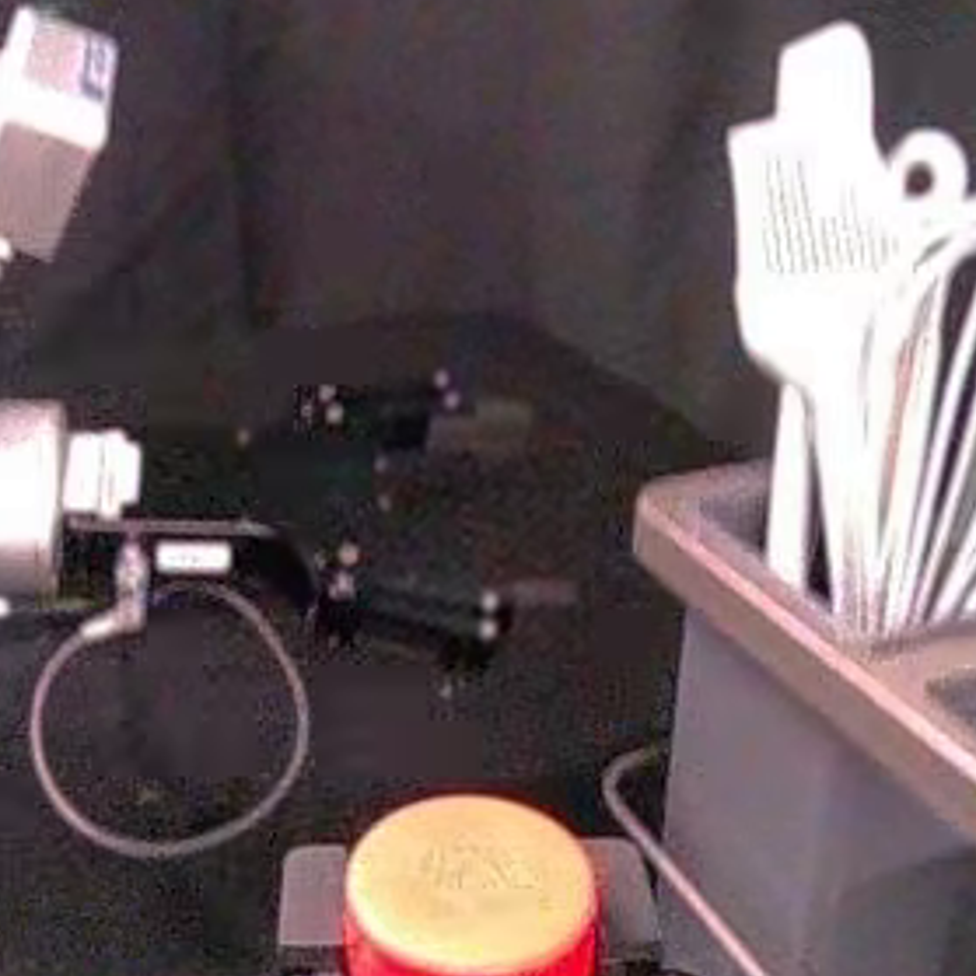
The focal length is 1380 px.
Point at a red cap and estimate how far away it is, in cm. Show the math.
Position in the image: (467, 935)
Edge pixels: (348, 955), (592, 955)
Size in pixels = 592 - 348 = 244 px
True size ≈ 2.3 cm
Depth = focal length * true size / size in pixels = 1380 * 2.3 / 244 = 13.0 cm
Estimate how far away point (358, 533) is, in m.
0.408
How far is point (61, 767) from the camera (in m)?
0.476
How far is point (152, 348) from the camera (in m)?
0.876
